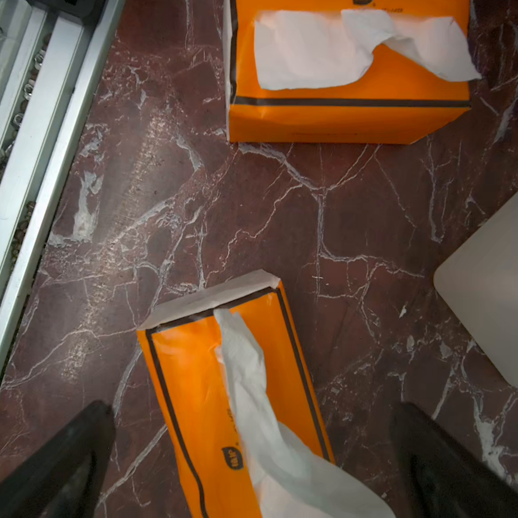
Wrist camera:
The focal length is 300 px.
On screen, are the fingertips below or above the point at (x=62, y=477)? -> Above.
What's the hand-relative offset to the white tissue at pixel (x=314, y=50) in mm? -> Right 36mm, up 106mm, forward 140mm.
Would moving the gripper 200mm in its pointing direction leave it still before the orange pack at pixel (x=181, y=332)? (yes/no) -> No.
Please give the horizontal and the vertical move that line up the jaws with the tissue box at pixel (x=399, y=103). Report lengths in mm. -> Right 91mm, up 80mm.
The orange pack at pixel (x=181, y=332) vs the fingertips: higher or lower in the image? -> Higher.
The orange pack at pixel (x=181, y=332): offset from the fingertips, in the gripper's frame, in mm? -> Left 39mm, down 27mm, forward 68mm.
